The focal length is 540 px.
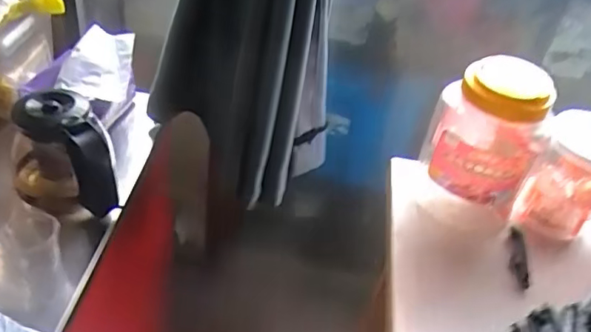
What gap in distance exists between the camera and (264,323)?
1.698 meters

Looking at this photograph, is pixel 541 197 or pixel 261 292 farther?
pixel 261 292

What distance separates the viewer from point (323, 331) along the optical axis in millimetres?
1630

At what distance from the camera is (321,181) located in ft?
4.438

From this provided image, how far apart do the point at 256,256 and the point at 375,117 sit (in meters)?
0.721

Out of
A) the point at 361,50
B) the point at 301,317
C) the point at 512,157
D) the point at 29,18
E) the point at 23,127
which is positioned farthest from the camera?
the point at 301,317

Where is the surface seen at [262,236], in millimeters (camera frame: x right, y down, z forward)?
(-96, 204, 1584)

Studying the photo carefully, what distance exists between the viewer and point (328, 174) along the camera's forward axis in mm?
1323

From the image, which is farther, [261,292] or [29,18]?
[261,292]

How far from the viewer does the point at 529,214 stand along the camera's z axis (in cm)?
59.5

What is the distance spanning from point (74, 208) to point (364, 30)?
0.624 metres

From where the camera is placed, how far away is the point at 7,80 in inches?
28.99

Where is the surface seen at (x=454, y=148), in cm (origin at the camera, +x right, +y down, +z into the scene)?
(15.7, -1.7, 53.6)

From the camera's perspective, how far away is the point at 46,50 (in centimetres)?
82.3

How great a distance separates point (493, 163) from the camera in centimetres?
53.1

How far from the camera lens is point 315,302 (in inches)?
64.29

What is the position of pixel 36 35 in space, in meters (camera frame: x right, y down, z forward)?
(-0.386, -0.194, 0.808)

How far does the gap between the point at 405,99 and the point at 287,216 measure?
1.947 feet

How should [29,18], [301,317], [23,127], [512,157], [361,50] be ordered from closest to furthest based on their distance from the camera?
[512,157] → [23,127] → [29,18] → [361,50] → [301,317]

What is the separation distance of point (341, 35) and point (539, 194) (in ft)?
1.917

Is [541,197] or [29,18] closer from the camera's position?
[541,197]

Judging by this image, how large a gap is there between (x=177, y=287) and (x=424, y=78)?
42.99 inches

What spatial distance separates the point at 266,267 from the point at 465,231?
110.6 cm
